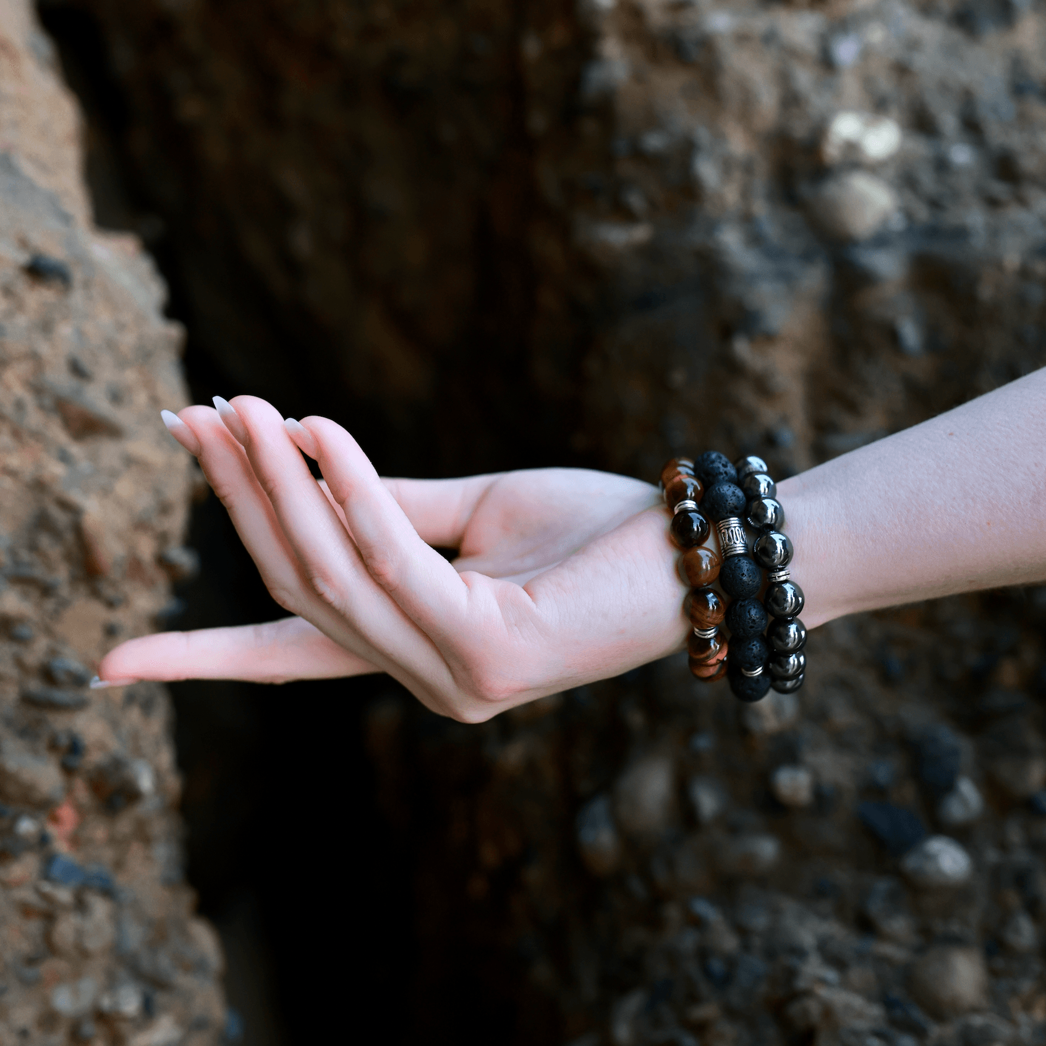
Out of the white stone in rock at (855, 205) and the stacked bracelet at (737, 574), which one is the farther away? Reply in plain English. Answer: Comparing how far the white stone in rock at (855, 205) and the stacked bracelet at (737, 574) are from the camera, the farther is the white stone in rock.
Estimate depth: the spot at pixel (829, 663). Reply in plain English. Answer: The distance from the camera to the spot at pixel (829, 663) is 50.0 centimetres.
dist the stacked bracelet at (737, 574) to the white stone in rock at (855, 205)? Reply in plain English. Answer: As the crow flies, the stacked bracelet at (737, 574) to the white stone in rock at (855, 205) is 25.6 centimetres.
The spot at pixel (1045, 716) is how far from the camera? Reply in plain English. Answer: The distance from the camera to the spot at pixel (1045, 716) is 47.1 centimetres.
depth from camera for the spot at pixel (136, 326)
Reply in plain English. Answer: The spot at pixel (136, 326) lies at roughly 46.6 centimetres from the camera.
I want to know how far the spot at pixel (153, 110) is from the camera. Reply in plain English. Answer: The photo places the spot at pixel (153, 110) at a depth of 69.9 centimetres.
Using depth, how far is the spot at pixel (829, 663) from the spot at pixel (1045, 716)? Reply in plain English. Answer: The real-world distance between the spot at pixel (829, 663) and the spot at pixel (1045, 716) is approximately 8.6 centimetres.
